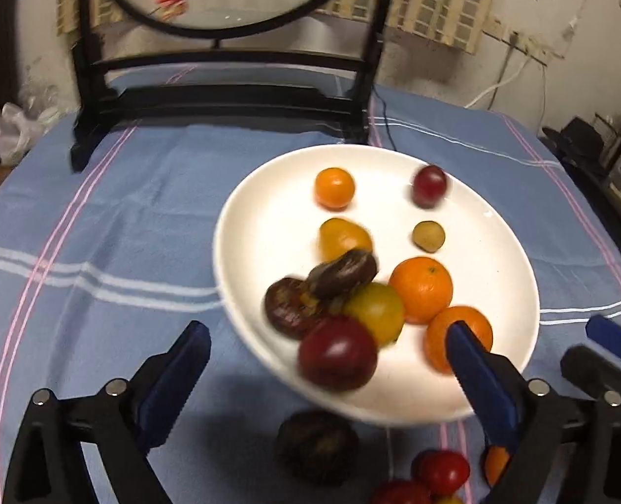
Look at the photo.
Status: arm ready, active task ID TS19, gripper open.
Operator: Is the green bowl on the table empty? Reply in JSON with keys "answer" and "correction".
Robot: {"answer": "no", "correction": "The bowl is white, not green, and it has several fruits in it."}
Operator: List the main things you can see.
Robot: Bowl, assorted fruits, blue cloth, black stand, gripper fingers
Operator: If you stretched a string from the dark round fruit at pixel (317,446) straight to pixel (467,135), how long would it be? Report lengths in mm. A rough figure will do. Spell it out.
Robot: five hundred nine millimetres
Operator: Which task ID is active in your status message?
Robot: TS19
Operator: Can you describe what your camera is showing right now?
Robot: A white bowl holding assorted round fruits sits on a blue striped cloth, with a black frame behind it, more fruits in front of it and black gripper fingers at the lower edges.
